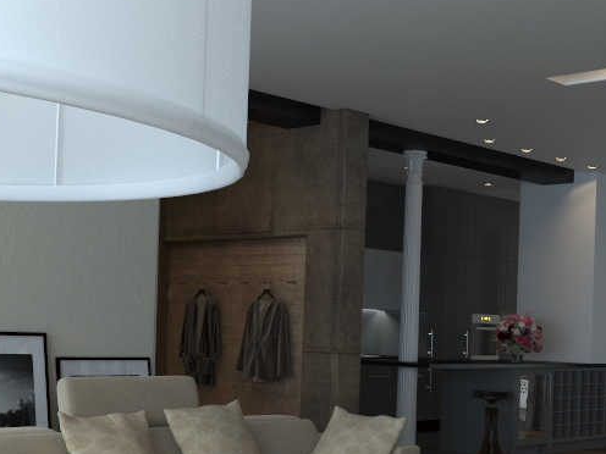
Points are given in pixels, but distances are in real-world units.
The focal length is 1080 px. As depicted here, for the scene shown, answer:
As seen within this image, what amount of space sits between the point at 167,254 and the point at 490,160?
3258 mm

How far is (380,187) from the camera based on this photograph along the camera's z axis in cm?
1305

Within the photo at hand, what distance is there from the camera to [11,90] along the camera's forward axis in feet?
2.10

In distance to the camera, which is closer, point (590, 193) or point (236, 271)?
point (236, 271)

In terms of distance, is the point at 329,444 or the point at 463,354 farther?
the point at 463,354

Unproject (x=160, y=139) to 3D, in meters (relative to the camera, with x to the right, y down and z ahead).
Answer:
(-0.15, -0.09, 1.15)

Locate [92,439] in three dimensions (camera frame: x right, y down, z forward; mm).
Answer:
(-971, 987, 5048)

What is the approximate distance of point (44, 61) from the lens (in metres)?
0.65

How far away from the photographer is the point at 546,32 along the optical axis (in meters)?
6.34

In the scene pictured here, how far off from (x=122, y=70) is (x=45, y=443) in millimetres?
4622

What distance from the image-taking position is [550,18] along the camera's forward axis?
6069mm

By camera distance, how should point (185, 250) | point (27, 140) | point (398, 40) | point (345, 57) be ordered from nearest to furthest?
point (27, 140), point (398, 40), point (345, 57), point (185, 250)

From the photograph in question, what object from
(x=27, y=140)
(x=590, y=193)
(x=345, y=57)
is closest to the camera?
(x=27, y=140)

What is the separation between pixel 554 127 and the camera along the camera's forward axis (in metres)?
9.16

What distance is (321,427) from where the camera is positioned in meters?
8.68

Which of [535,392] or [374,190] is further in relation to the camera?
[374,190]

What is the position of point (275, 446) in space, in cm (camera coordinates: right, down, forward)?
(-15, 121, 595)

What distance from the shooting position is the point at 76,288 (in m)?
7.03

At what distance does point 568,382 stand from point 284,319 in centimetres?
362

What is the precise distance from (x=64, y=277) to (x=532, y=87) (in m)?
3.49

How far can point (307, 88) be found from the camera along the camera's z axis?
8.17m

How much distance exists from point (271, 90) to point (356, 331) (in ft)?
6.68

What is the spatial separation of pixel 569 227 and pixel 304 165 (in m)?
3.88
